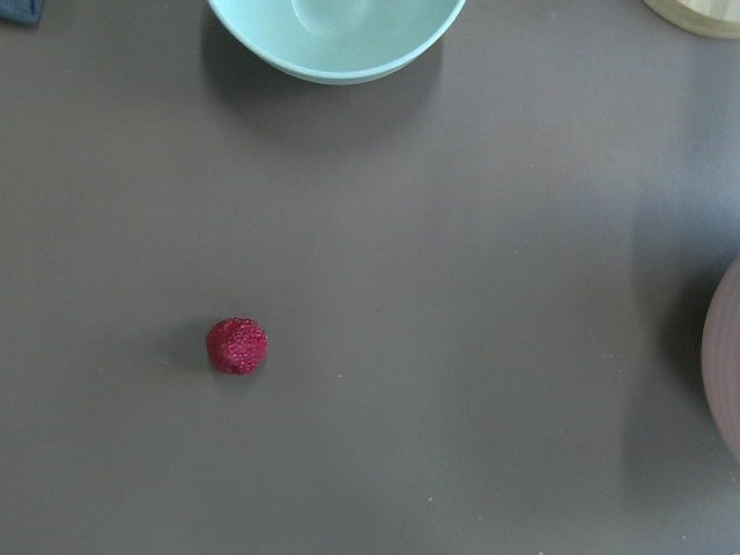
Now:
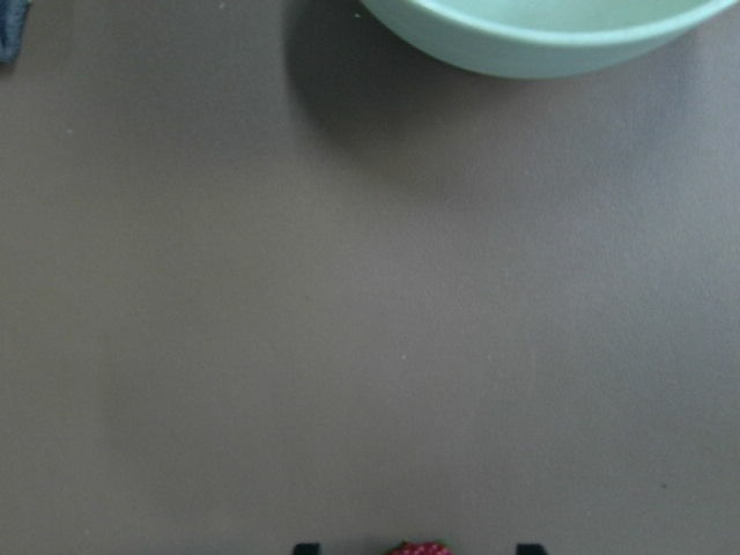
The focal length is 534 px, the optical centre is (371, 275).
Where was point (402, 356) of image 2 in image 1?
[248, 225]
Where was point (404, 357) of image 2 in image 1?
[249, 225]
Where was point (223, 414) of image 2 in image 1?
[146, 244]
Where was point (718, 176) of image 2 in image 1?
[437, 148]
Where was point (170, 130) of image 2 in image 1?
[129, 78]
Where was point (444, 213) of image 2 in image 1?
[281, 149]
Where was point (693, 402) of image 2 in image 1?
[400, 268]
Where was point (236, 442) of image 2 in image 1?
[152, 259]
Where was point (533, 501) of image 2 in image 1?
[308, 308]
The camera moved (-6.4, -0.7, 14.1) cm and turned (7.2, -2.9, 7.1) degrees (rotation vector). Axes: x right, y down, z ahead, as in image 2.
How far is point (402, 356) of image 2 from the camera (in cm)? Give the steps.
Match in image 1: (248, 225)
Lens distortion: small
With the camera's turn undone = (248, 225) rotated by (-7.2, 2.9, -7.1) degrees = (275, 306)
Shift in x = 275 − 402 = -127 px
Pixels from centre = 275 − 371 = -96 px
Depth = (focal length × move right − pixels from centre × move ahead) ÷ shift = (534 × (-6.4) − (-96) × 14.1) ÷ (-127) = (-3417.6 − (-1353.6)) ÷ (-127) = -2064 ÷ (-127) = 16.3 cm
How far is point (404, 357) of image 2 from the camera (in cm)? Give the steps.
Match in image 1: (249, 225)
Lens distortion: small
With the camera's turn undone = (249, 225) rotated by (-7.2, 2.9, -7.1) degrees = (276, 306)
Shift in x = 276 − 404 = -128 px
Pixels from centre = 276 − 371 = -95 px
Depth = (focal length × move right − pixels from centre × move ahead) ÷ shift = (534 × (-6.4) − (-95) × 14.1) ÷ (-128) = (-3417.6 − (-1339.5)) ÷ (-128) = -2078.1 ÷ (-128) = 16.2 cm
